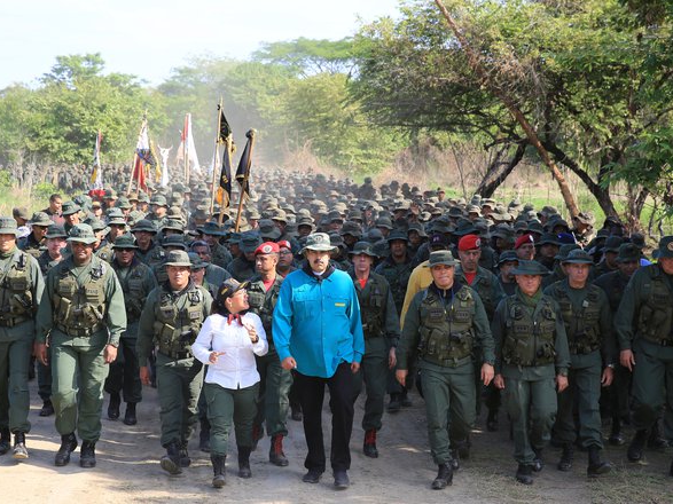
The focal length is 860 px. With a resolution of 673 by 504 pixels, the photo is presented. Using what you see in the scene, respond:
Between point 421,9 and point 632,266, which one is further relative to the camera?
point 421,9

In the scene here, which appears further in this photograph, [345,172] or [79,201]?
[345,172]

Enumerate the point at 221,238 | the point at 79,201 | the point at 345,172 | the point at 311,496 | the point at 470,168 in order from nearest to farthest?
the point at 311,496
the point at 221,238
the point at 79,201
the point at 470,168
the point at 345,172

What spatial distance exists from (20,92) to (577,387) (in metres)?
61.4

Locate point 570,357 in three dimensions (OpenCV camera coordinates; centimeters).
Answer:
(214, 97, 790)

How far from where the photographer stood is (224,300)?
7.23 m

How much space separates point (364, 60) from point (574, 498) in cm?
1728

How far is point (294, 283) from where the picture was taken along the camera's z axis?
7344 mm

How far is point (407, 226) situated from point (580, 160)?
6.53 metres

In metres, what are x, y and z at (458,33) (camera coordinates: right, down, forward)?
(2.36, -4.25, 16.76)

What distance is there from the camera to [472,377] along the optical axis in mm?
7528

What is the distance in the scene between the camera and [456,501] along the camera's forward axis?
23.0 feet

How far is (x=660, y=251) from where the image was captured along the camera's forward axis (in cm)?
791

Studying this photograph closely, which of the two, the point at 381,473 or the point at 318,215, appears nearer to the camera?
the point at 381,473

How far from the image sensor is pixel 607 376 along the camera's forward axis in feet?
26.0

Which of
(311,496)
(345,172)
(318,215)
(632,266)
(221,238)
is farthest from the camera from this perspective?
(345,172)

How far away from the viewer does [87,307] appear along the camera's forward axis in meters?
7.56

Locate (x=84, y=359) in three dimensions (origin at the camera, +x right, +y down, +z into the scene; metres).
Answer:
(-2.26, 0.96, 7.68)

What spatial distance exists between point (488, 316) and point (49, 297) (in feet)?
14.2

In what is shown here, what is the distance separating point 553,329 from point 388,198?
17.5 meters

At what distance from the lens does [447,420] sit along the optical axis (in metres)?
7.56

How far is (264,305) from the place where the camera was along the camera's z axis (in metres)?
8.25

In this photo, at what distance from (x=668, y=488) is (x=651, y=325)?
56.6 inches
